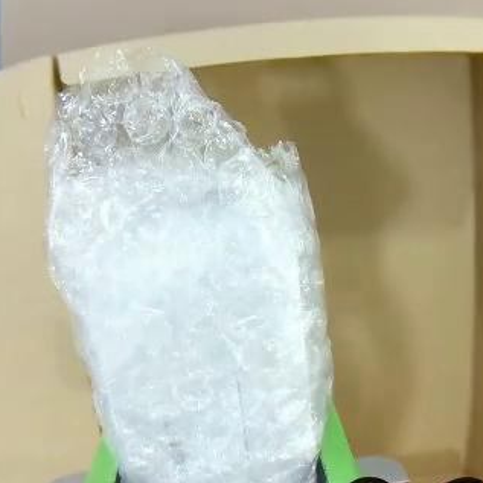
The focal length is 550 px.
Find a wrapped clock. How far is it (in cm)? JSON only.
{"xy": [185, 343], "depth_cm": 11.2}
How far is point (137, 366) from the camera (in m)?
0.114
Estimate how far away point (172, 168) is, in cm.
10.5
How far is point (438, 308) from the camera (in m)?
0.278
